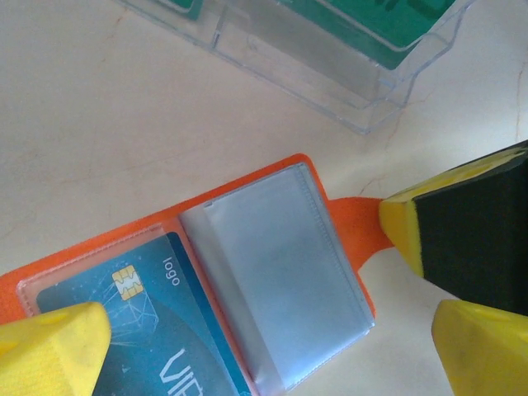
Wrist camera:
(1) Should the hand be moved left or right to match up with the teal credit card seen at (x=169, y=350)?
A: left
B: right
Solution: A
(2) Determine the axial distance between the fingertips and the teal credit card seen at (x=169, y=350). I need it in inches.
Solution: 0.8in
